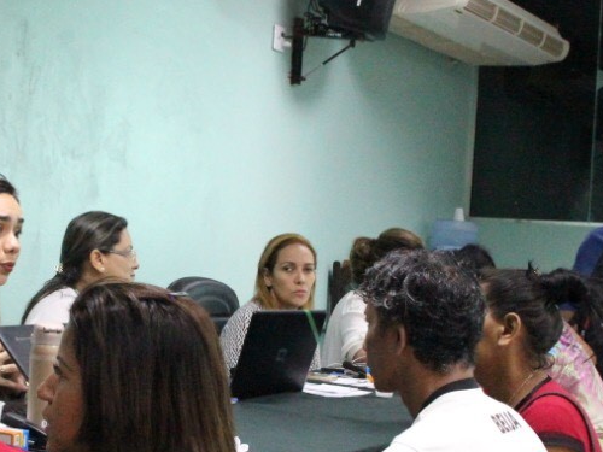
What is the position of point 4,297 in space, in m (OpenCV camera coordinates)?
(-1.07, 0.25, 4.12)

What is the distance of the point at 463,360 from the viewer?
75.7 inches

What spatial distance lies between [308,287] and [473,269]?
2.39 metres

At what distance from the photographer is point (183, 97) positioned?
494cm

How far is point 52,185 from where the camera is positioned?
14.0 ft

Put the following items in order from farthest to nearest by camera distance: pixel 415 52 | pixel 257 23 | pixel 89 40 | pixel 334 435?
pixel 415 52
pixel 257 23
pixel 89 40
pixel 334 435

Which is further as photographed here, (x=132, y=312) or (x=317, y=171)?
(x=317, y=171)

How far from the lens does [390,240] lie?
15.8 feet

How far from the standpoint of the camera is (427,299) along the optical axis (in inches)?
75.0

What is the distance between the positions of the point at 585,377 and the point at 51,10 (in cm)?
249

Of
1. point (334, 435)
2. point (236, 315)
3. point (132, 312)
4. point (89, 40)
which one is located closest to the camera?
point (132, 312)

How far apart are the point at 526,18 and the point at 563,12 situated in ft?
2.49

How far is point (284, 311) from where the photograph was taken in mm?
3054

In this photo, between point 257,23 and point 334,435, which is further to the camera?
point 257,23

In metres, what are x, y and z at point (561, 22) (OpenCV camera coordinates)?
(1.50, -1.19, 7.26)

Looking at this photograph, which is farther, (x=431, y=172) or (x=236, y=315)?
(x=431, y=172)

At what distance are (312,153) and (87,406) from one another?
4.66 meters

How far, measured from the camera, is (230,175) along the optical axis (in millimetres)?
5309

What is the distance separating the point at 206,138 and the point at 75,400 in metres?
3.78

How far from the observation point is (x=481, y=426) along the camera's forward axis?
1778mm

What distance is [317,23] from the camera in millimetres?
5633

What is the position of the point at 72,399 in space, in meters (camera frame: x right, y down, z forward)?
(-0.28, 0.21, 1.38)

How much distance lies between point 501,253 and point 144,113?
141 inches
